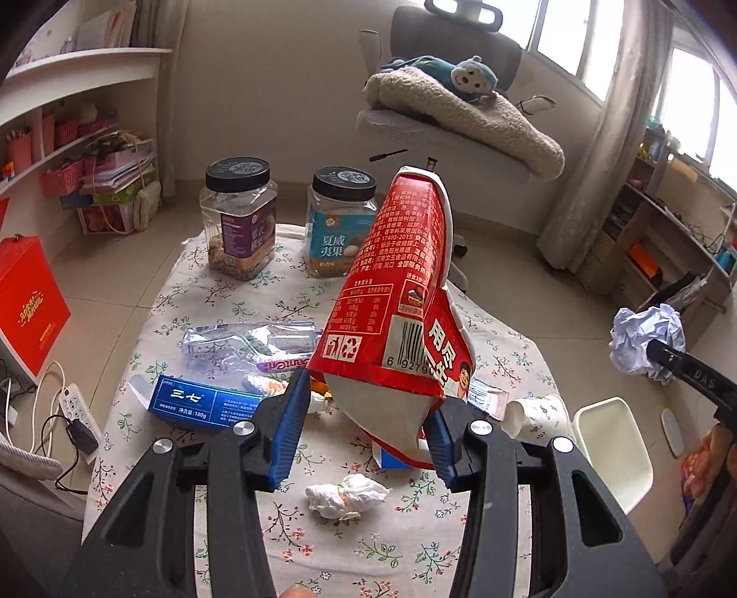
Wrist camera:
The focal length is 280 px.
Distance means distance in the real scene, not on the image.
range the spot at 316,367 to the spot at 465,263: 115.1 centimeters
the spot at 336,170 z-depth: 39.7 centimeters
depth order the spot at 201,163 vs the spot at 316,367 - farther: the spot at 201,163
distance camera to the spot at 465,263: 113.8 centimeters
